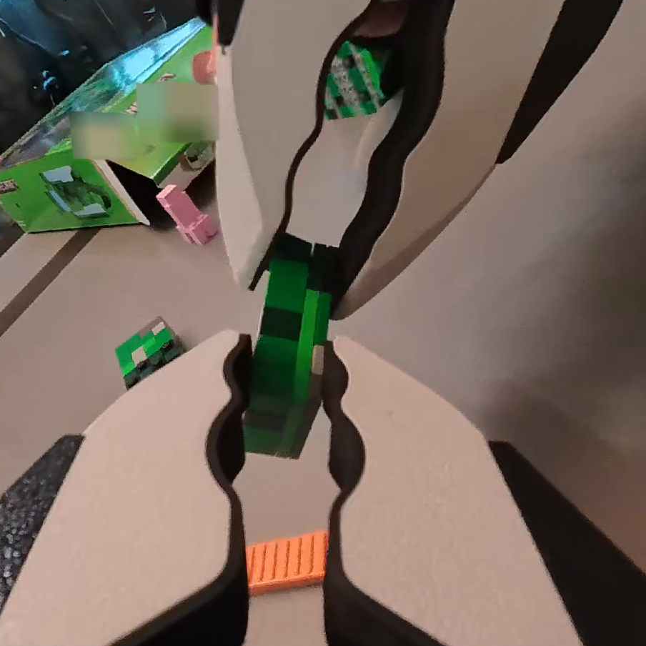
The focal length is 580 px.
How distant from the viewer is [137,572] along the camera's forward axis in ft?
0.221

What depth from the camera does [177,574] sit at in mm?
68

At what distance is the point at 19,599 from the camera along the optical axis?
62mm

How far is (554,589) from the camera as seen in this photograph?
0.070 m

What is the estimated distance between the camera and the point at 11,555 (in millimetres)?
68

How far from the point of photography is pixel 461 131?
14.6cm

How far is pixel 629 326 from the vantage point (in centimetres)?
19.5

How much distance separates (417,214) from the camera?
14.8 centimetres
